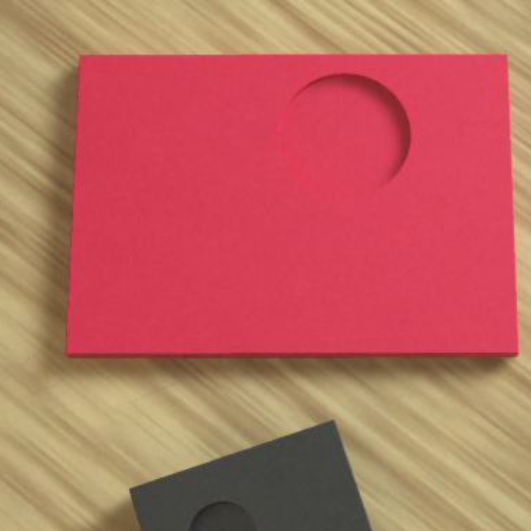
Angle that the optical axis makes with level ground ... 74 deg
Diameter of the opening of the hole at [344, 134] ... 5.4 centimeters
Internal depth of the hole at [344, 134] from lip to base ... 0.3 centimeters
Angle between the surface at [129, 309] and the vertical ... 90 deg
